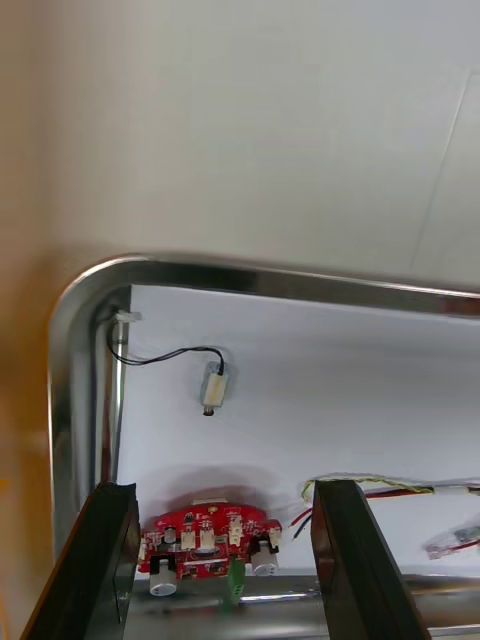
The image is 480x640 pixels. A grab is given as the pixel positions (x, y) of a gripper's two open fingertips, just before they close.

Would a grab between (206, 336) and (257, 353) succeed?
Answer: No

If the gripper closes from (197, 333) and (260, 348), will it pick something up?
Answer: No

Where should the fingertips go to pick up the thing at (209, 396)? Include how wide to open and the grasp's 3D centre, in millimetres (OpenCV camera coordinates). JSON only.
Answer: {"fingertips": [[181, 378], [241, 393]], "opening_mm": 34, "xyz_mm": [-10, 40, 206]}

